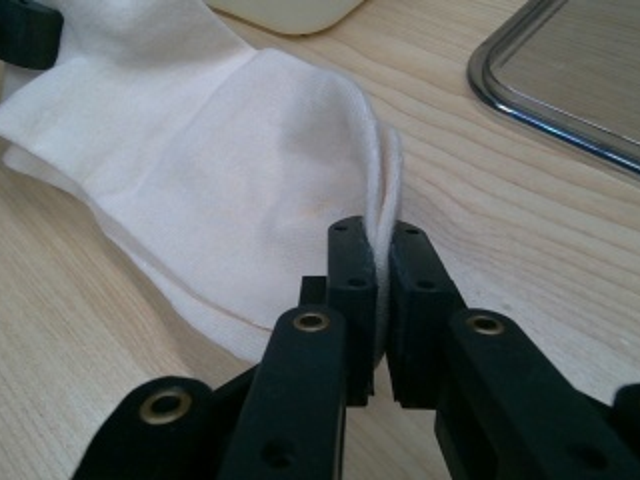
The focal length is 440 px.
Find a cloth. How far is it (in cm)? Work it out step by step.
Position in the image: (219, 145)
Endpoints: (123, 249), (291, 56)
Size in the image = √((291 - 123)² + (249 - 56)²) = 256 px
Real size ≈ 9.7 cm
Distance from the camera = focal length × real size / size in the image = 440 × 9.7 / 256 = 16.7 cm
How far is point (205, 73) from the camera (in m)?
0.169
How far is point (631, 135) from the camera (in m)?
0.160
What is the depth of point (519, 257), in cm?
13.9
